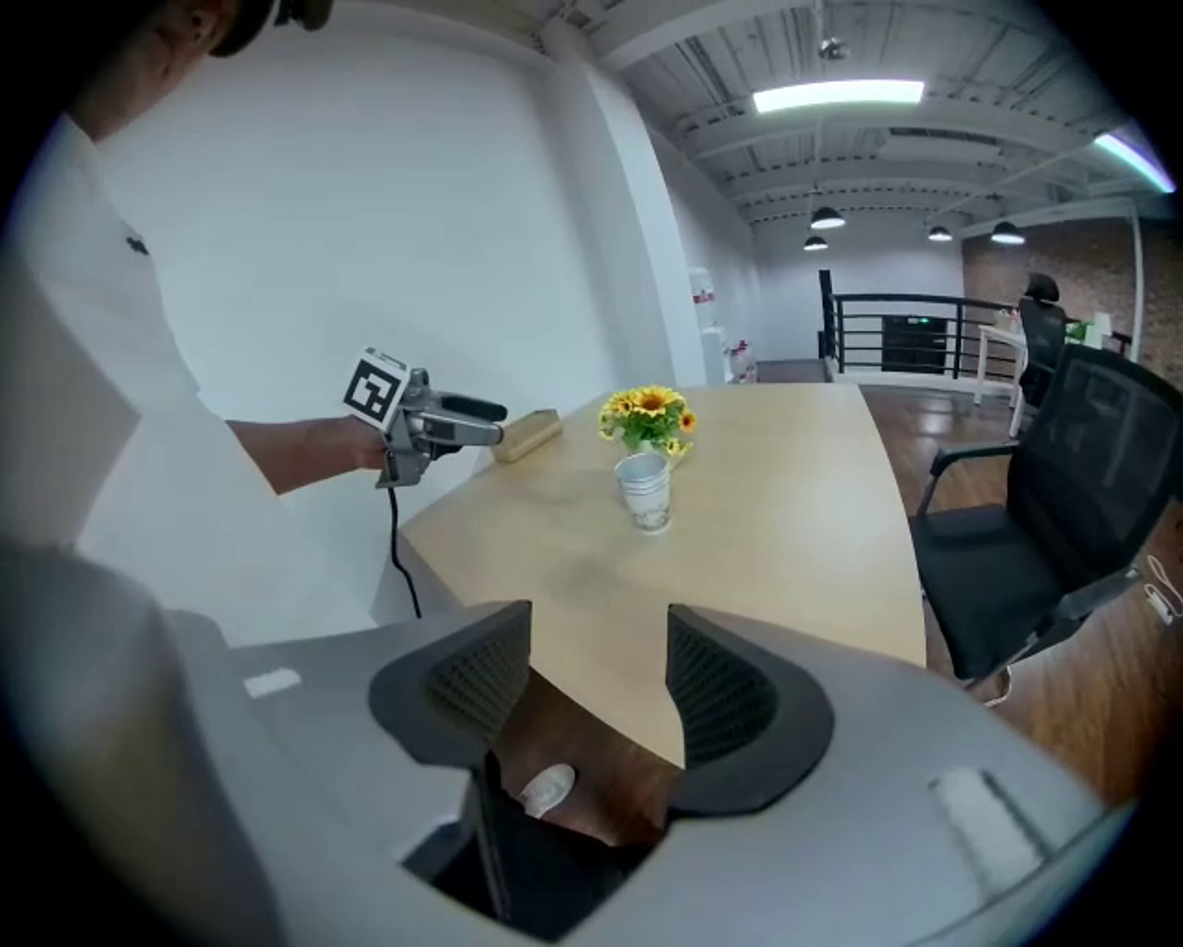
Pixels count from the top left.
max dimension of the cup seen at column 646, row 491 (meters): 0.11
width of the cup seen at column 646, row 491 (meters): 0.07
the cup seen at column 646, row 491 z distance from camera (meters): 0.37
